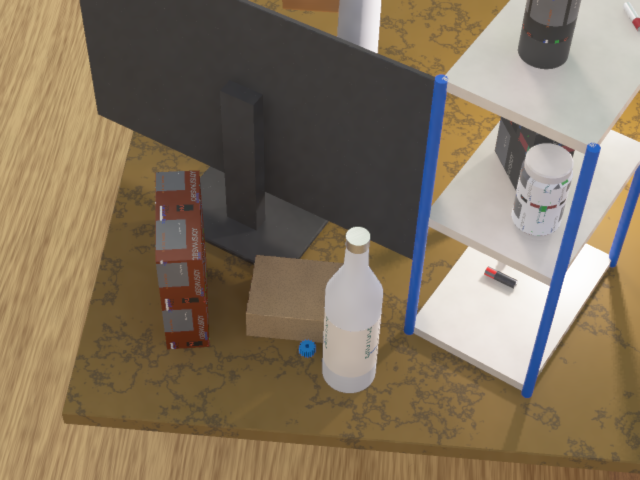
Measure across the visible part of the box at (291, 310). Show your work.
Actual span ≈ 12.0 cm
Endpoints: (289, 339), (297, 259)
Span in pixels = √((297 − 289)² + (339 − 259)²) = 80 px
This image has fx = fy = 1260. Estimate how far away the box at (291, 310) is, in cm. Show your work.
Depth = focal length × actual span ÷ span in pixels = 1260 × 12.0 ÷ 80 = 189.0 cm
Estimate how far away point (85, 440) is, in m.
2.78
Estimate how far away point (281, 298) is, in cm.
181.0
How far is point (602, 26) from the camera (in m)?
1.52
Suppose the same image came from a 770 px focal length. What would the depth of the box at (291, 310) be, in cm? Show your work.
Depth = focal length × actual span ÷ span in pixels = 770 × 12.0 ÷ 80 = 115.5 cm
